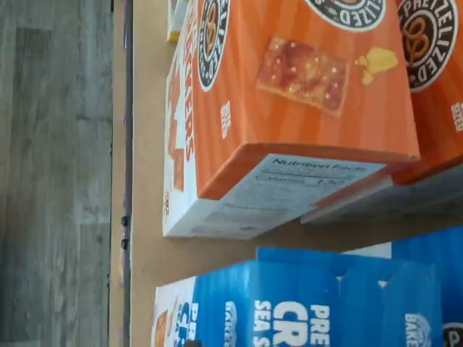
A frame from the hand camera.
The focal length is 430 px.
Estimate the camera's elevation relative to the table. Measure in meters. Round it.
It's 0.34 m up.
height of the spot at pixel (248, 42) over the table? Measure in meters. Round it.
Its height is 0.21 m.
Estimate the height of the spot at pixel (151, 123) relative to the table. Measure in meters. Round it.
Its height is 0.00 m.
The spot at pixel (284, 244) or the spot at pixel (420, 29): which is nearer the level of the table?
The spot at pixel (284, 244) is lower.
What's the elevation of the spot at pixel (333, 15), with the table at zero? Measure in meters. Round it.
It's 0.21 m up.
